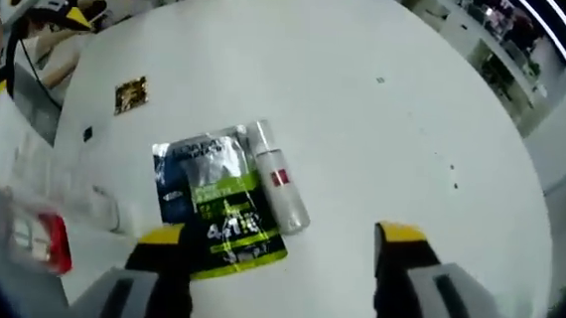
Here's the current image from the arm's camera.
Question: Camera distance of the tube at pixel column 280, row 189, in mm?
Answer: 189

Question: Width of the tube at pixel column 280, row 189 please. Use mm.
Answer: 27

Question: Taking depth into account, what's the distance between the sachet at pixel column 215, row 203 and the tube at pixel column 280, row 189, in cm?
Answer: 7.0

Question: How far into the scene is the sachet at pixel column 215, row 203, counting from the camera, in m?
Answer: 0.198

